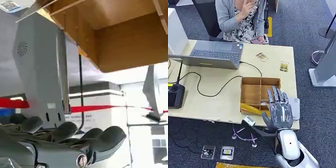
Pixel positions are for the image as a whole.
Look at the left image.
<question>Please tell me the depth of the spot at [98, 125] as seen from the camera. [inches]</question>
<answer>Depth: 225.8 inches.</answer>
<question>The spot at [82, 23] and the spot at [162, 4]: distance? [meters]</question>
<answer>That's roughly 0.101 meters.</answer>
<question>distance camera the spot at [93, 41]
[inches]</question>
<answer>Looks like 11.8 inches.</answer>
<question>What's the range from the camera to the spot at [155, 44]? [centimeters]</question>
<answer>Its depth is about 26.8 centimeters.</answer>
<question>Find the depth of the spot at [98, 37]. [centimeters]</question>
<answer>Its depth is about 30.6 centimeters.</answer>
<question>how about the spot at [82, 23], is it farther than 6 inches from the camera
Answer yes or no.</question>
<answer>Yes</answer>
